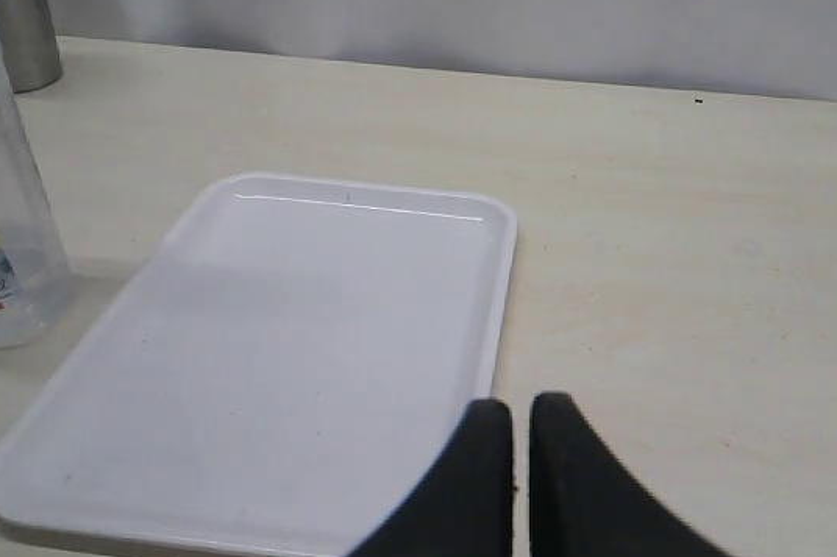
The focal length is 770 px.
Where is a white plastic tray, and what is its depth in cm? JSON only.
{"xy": [275, 381], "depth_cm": 38.5}
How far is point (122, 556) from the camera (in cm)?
31.1
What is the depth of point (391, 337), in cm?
41.4
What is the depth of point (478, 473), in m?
0.089
